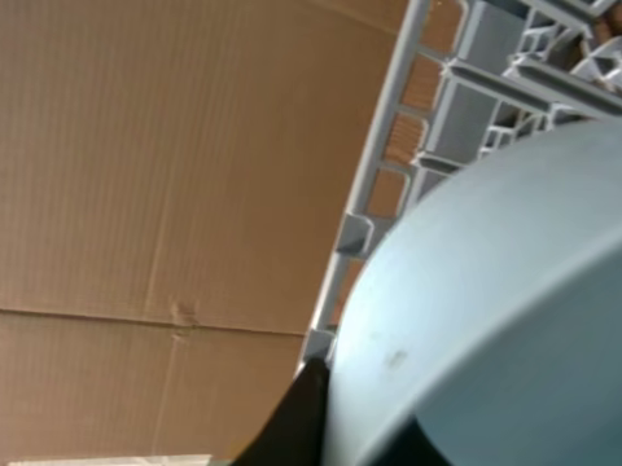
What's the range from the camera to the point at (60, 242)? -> 44.2 cm
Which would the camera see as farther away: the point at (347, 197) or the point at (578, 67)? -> the point at (347, 197)
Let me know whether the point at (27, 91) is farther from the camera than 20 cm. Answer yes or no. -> yes
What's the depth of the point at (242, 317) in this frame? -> 52.7 cm
